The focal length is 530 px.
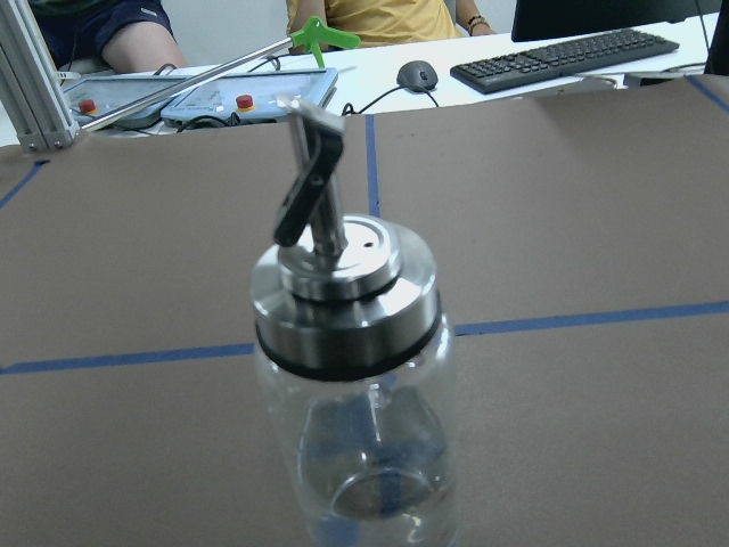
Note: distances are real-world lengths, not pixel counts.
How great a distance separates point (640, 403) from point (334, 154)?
0.844 feet

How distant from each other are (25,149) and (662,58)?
1.095 meters

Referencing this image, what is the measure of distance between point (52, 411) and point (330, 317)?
0.928ft

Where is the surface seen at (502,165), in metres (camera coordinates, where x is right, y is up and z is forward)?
(0.138, 0.106, 0.529)

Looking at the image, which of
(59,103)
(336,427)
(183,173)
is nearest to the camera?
(336,427)

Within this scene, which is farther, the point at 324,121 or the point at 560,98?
the point at 560,98

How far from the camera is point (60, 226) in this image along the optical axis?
511 mm

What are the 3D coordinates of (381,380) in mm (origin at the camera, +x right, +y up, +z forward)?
(4, -27, 133)

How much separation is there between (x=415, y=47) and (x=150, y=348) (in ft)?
3.532

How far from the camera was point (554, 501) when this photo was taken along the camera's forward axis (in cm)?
25.3

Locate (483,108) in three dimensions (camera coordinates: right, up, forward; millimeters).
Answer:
(146, 202, 652)

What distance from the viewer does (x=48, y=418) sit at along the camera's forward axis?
32.2 centimetres

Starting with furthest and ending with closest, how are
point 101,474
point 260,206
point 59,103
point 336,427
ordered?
point 59,103 → point 260,206 → point 101,474 → point 336,427

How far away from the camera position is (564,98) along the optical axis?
25.80 inches

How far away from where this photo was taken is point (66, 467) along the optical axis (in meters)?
0.292

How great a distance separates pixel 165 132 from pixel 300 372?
3.051 ft

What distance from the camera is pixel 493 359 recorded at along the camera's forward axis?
328 millimetres

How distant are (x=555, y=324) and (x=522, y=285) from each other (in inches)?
1.72

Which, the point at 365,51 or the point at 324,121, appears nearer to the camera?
the point at 324,121

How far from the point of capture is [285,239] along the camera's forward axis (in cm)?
13.0

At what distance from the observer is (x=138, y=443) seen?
11.86 inches

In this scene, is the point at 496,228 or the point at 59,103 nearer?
the point at 496,228

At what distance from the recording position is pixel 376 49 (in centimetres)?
124.3
